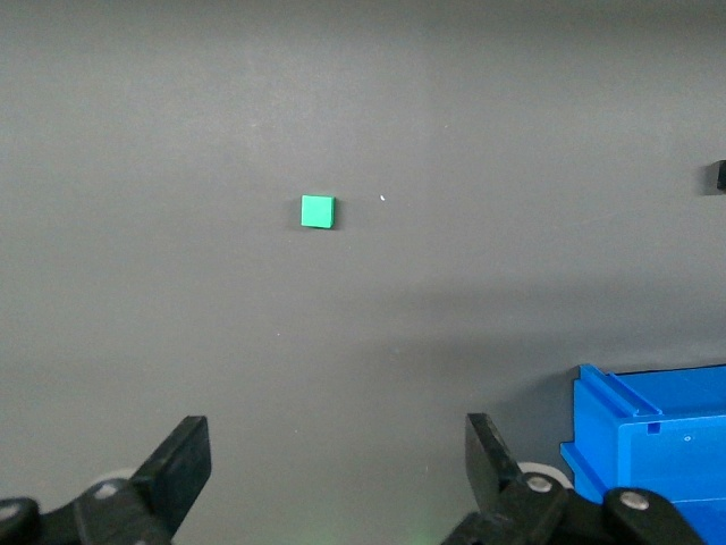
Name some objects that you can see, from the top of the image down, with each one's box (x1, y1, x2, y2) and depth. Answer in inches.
1. green cube: [301, 195, 335, 229], 21.0 in
2. blue plastic bin: [562, 366, 726, 545], 18.1 in

